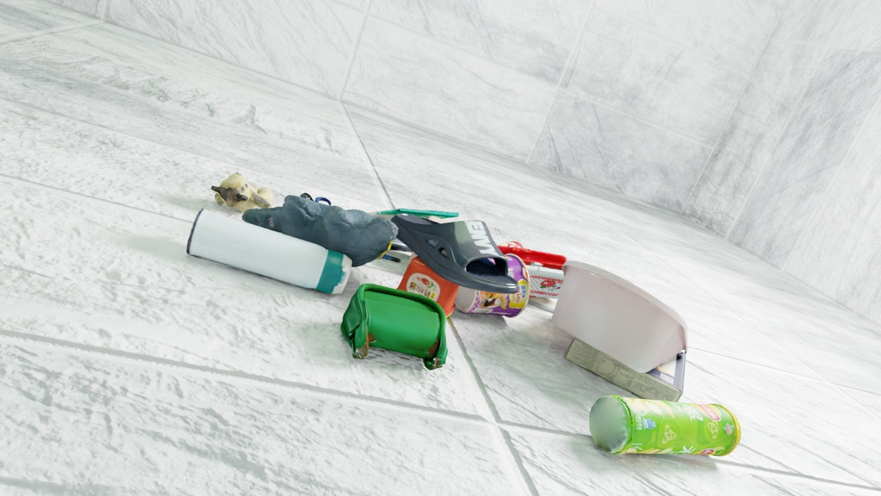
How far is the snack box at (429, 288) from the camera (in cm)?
98.7
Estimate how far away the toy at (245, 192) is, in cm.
110.6
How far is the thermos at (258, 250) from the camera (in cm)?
90.2
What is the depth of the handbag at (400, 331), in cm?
82.1
